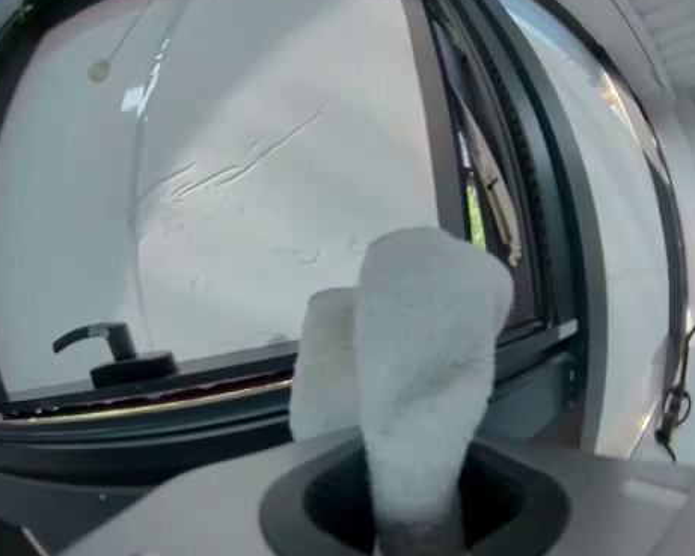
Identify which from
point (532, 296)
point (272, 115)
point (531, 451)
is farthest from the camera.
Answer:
point (272, 115)

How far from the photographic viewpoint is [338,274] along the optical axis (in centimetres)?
21.7

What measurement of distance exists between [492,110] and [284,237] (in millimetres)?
237

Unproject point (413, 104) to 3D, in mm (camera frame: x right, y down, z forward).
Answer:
(71, -217, 244)

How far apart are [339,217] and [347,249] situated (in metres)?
0.031

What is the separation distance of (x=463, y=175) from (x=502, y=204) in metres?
0.057

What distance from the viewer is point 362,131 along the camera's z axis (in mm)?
230

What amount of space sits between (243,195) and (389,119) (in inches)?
6.93

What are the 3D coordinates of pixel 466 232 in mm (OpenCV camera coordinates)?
(117, -49, 209)

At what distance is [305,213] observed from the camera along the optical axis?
21.4 centimetres

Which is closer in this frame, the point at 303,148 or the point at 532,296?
the point at 532,296

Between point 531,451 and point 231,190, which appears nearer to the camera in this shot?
point 531,451

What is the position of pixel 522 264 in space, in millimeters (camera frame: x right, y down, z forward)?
(150, -17, 163)

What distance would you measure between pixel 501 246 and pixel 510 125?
4.60 inches

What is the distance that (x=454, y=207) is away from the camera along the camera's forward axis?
0.225 meters

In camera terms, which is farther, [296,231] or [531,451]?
[296,231]

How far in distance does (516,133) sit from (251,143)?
242 millimetres

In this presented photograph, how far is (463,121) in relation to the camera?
0.213m

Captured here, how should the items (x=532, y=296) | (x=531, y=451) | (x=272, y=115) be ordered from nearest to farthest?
(x=531, y=451) < (x=532, y=296) < (x=272, y=115)

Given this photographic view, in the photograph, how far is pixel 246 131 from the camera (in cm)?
20.5

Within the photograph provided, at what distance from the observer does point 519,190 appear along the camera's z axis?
0.162 m

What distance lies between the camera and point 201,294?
189mm

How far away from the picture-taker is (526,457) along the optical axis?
4.2 cm
